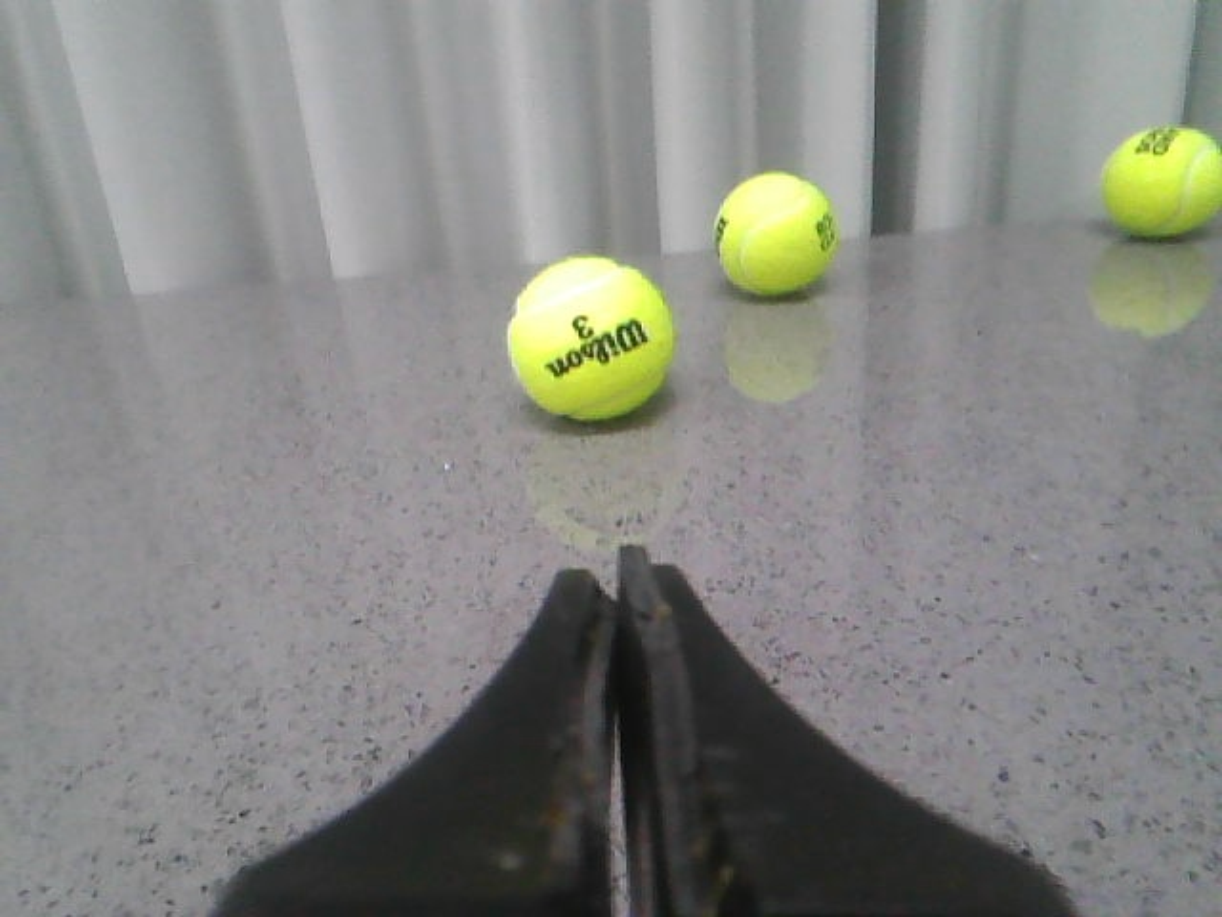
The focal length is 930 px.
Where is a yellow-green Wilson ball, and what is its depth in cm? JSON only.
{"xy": [589, 339], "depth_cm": 36.1}
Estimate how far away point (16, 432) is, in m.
0.448
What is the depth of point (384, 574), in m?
0.302
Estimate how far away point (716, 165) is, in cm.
63.8
